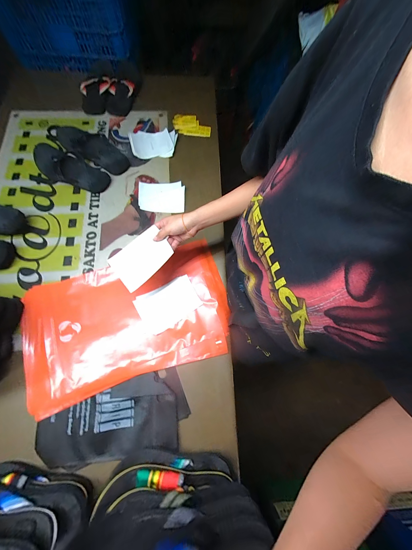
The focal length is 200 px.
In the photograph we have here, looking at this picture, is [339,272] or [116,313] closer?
[339,272]

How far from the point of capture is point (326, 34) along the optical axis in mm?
197

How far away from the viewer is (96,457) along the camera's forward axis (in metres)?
0.480

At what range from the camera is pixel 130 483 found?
16.06 inches

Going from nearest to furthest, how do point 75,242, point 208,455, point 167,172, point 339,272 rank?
point 339,272, point 208,455, point 75,242, point 167,172

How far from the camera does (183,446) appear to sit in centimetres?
48.8

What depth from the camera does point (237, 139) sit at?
1439 mm

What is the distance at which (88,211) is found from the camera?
69.3 centimetres

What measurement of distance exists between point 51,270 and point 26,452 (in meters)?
0.460

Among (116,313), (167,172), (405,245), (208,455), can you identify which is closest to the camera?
(405,245)

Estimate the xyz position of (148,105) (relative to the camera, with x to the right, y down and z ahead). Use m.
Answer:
(-0.278, -0.817, 0.974)

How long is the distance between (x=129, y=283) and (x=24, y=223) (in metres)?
0.441

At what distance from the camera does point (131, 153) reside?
0.782 meters

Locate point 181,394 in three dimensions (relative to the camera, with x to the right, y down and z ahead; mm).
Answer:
(-64, 316, 533)

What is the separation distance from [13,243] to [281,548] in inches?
35.37

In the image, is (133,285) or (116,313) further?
(116,313)

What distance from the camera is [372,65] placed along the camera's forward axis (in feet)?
0.493

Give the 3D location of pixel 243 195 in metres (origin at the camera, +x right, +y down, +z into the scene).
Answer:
(0.084, -0.177, 0.447)

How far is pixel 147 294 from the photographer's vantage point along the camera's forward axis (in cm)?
59.9

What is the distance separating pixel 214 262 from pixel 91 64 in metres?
1.139

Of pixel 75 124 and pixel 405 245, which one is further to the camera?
pixel 75 124

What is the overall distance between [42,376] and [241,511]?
1.743 ft

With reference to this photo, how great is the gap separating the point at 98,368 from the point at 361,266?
604mm
